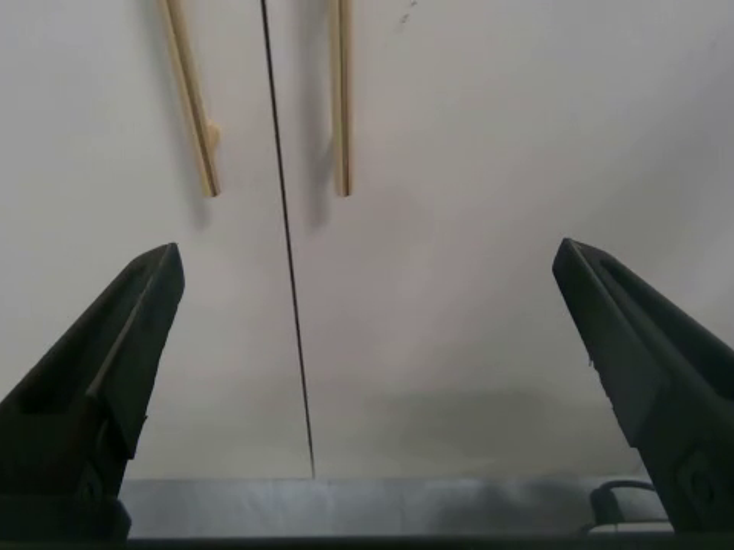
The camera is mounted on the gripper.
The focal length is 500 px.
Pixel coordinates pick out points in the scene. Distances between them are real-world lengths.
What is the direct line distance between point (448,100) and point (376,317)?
18.9 centimetres

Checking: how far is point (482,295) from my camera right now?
40.4 centimetres

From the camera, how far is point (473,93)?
28.2 centimetres

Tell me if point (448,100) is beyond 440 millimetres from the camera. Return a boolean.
false

